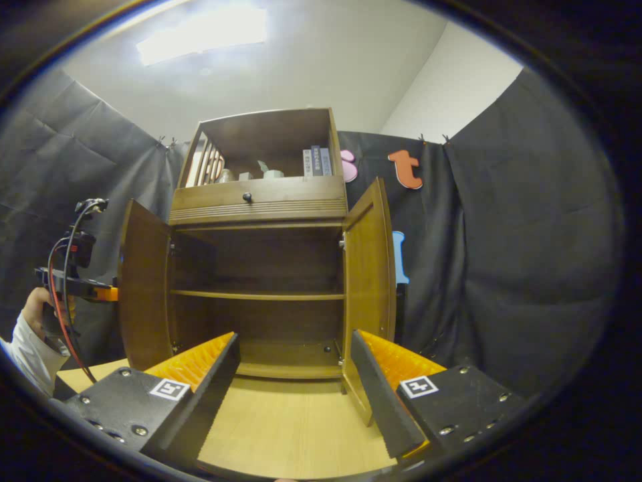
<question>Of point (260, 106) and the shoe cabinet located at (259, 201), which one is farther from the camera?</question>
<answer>point (260, 106)</answer>
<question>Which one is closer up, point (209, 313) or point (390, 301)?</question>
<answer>point (390, 301)</answer>
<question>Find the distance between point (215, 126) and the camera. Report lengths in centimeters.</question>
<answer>roughly 81 centimeters</answer>
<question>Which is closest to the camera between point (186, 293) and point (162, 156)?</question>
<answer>point (186, 293)</answer>
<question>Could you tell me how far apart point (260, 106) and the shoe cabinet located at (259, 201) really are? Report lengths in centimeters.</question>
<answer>roughly 217 centimeters</answer>
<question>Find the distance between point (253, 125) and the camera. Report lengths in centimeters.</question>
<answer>roughly 86 centimeters</answer>
